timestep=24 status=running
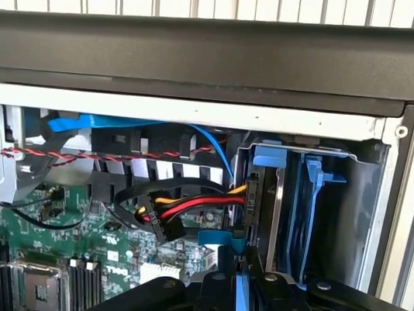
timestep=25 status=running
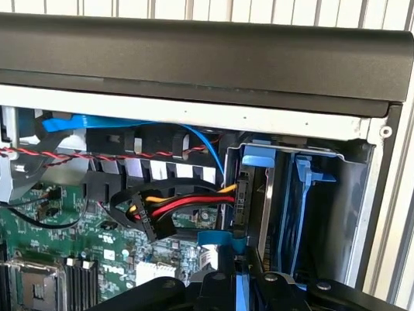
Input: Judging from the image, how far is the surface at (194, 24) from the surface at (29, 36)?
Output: 8.6 centimeters
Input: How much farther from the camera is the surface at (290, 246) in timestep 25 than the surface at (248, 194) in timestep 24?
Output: 3.8 centimeters
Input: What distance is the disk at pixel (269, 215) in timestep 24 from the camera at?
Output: 16.7 centimeters
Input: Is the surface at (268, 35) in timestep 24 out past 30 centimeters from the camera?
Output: No
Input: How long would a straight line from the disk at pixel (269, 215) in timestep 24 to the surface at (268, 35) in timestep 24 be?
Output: 9.2 centimeters
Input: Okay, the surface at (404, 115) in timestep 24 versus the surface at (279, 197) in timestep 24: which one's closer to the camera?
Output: The surface at (404, 115) in timestep 24
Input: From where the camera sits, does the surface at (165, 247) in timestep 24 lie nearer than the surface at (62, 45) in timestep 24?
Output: No
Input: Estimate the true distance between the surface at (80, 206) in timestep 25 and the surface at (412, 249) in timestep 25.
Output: 36.3 centimeters
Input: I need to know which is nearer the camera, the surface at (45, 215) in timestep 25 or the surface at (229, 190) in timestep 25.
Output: The surface at (229, 190) in timestep 25
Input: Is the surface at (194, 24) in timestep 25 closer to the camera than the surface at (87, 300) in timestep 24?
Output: Yes
